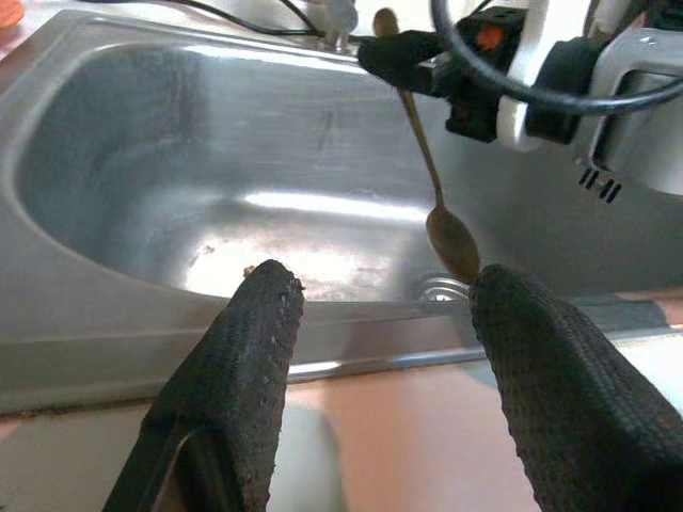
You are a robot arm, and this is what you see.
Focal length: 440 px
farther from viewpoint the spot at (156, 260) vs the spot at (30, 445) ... the spot at (156, 260)
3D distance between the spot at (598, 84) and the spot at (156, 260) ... 36.4 centimetres
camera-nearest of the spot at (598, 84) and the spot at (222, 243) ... the spot at (598, 84)
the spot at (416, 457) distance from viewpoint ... 10.7 centimetres
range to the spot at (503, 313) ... 8.7 centimetres
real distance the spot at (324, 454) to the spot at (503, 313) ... 5.5 centimetres
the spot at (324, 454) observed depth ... 10.3 centimetres
